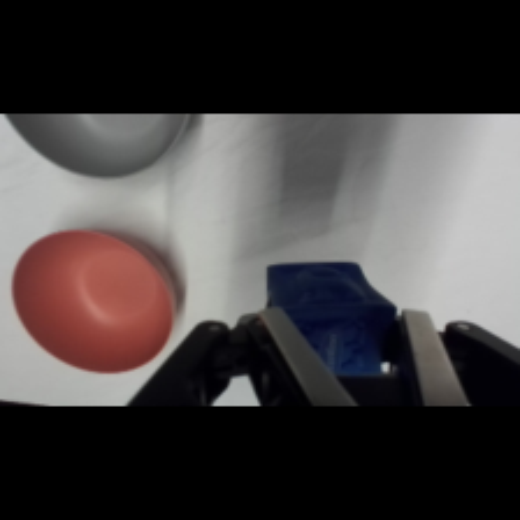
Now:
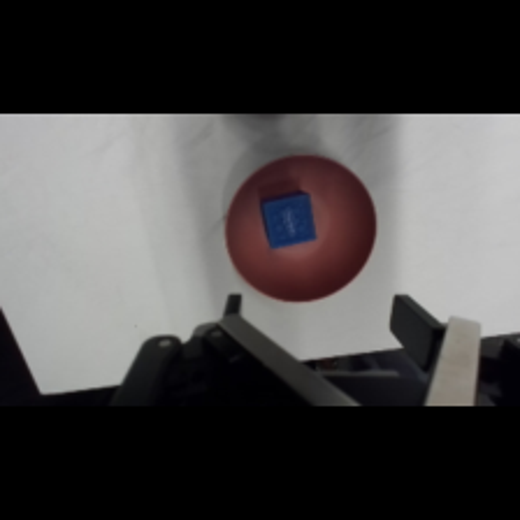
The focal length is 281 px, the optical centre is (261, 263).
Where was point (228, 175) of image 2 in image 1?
[55, 217]
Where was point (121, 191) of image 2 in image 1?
out of view
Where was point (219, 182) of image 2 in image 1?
[44, 221]
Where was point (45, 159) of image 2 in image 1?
out of view
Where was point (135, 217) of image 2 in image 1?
out of view
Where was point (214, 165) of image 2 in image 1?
[40, 204]
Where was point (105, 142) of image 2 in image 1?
out of view
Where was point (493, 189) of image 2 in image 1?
hidden
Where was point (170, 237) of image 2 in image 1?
out of view
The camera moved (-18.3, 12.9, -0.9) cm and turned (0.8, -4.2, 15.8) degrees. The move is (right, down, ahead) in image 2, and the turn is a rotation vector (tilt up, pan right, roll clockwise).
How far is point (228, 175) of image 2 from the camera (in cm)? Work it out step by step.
Same point in image 1: (55, 217)
Lens distortion: small
Without the rotation = (55, 217) rotated by (-0.8, 4.2, -15.8) degrees = (81, 275)
Parallax in x = 81 - 228 = -147 px
Pixels from centre = 81 - 261 = -180 px
Depth = (focal length * move right - pixels from centre * move ahead) / parallax = (281 * (-18.3) - (-180) * (-0.9)) / (-147) = (-5142.3 - 162) / (-147) = -5304.3 / (-147) = 36.1 cm
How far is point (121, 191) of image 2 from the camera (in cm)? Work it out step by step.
Same point in image 1: out of view, so can't triangulate
Estimated depth: about 36.7 cm
